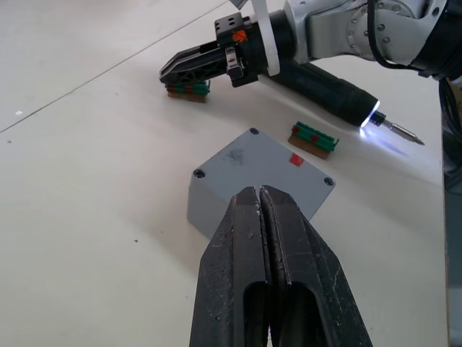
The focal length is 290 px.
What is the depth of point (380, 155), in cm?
32.5
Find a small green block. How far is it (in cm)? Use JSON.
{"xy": [188, 90], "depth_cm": 31.3}
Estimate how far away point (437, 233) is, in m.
0.268
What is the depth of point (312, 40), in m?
0.267
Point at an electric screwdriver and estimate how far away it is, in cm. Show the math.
Position in the image: (320, 82)
Opposite edges: (342, 118), (359, 87)
Size in pixels = √((359 − 342)² + (118 − 87)²) = 35 px
True size ≈ 4.1 cm
Depth = focal length × true size / size in pixels = 290 × 4.1 / 35 = 34.0 cm
